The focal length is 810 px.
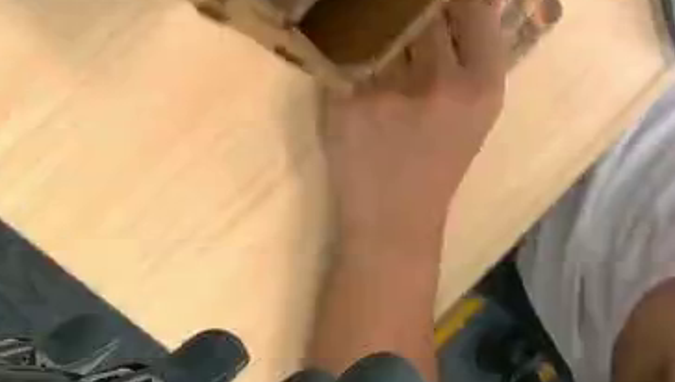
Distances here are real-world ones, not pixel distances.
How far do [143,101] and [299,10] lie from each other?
148mm

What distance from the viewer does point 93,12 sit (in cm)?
35.7

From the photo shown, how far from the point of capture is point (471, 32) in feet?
1.517

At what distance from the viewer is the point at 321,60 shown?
286 mm

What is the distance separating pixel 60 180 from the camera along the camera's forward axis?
38.3 cm

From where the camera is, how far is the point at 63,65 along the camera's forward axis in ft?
1.177

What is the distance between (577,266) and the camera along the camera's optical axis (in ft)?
2.357

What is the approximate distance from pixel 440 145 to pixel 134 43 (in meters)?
0.180

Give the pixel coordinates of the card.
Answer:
[525,12]

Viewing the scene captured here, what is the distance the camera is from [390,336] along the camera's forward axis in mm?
493

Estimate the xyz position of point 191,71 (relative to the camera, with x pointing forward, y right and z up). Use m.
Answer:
(0.405, -0.075, 0.061)

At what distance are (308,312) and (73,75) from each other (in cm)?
24.7

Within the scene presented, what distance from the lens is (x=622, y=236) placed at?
2.292 ft

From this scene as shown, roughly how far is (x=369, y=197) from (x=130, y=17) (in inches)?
6.80

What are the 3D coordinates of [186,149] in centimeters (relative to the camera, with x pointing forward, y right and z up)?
(42.4, -8.2, 2.2)
